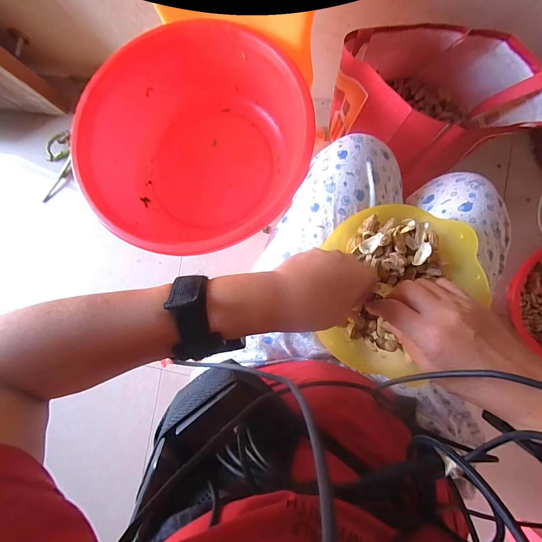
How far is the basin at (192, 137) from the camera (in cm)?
49.7
